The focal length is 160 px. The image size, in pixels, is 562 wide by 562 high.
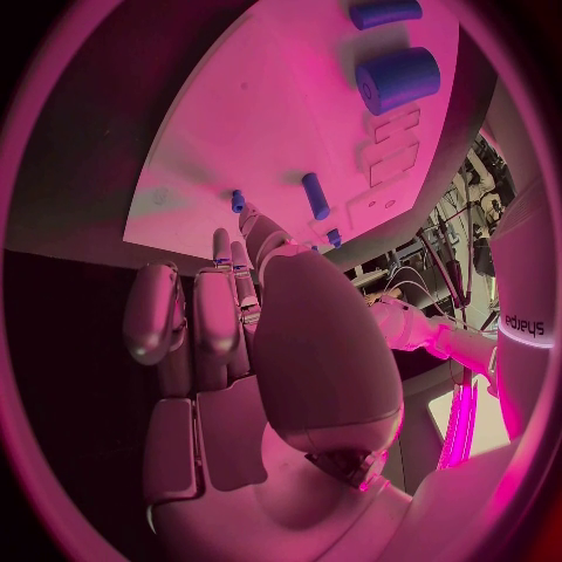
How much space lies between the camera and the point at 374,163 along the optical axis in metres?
0.129

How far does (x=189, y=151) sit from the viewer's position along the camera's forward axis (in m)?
0.097

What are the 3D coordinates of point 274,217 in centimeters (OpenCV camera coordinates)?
(-0.3, -7.0, 20.9)

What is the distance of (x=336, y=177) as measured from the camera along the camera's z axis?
167mm

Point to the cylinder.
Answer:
(397, 79)

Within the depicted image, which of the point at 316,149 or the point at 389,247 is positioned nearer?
the point at 316,149

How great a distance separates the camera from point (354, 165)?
0.154m

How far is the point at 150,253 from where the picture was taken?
0.184 m

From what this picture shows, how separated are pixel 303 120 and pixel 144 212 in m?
0.172

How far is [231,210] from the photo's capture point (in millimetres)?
172

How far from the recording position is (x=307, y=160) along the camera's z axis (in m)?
0.139

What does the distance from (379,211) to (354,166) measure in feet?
0.472

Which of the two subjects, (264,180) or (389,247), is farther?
(389,247)

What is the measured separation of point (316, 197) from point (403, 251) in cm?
156.2

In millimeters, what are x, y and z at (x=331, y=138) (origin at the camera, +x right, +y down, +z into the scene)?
(52, -107, 119)

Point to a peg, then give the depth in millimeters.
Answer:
[315, 194], 135 millimeters

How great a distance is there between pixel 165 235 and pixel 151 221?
2.9 centimetres

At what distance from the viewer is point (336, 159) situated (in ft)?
0.470

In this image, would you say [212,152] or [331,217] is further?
[331,217]
